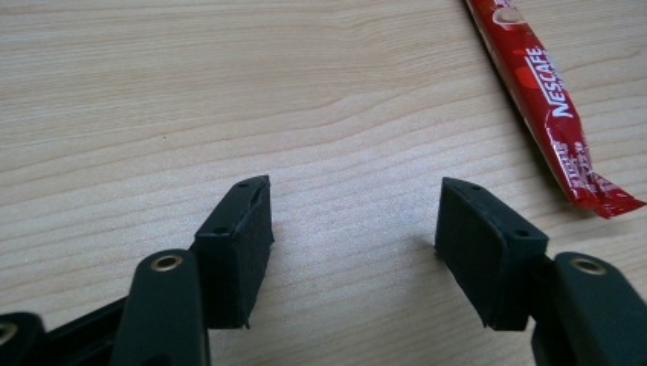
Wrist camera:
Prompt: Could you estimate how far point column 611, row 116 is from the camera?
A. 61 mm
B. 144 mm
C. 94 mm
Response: B

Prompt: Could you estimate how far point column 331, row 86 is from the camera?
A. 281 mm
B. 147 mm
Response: B

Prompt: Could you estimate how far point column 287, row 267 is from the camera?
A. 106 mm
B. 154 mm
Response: A

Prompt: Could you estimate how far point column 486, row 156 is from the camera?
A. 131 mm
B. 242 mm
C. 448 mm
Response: A

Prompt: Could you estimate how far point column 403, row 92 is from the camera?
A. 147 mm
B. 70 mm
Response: A

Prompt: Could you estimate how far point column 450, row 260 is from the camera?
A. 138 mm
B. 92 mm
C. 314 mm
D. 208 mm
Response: B

